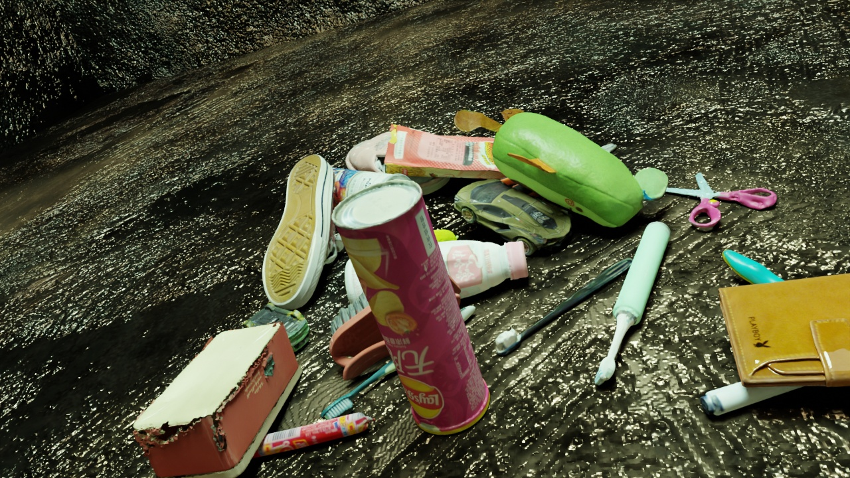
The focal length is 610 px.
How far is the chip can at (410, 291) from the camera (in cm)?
49.3
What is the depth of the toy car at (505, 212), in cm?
73.7
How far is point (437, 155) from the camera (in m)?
0.871
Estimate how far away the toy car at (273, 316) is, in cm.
69.7
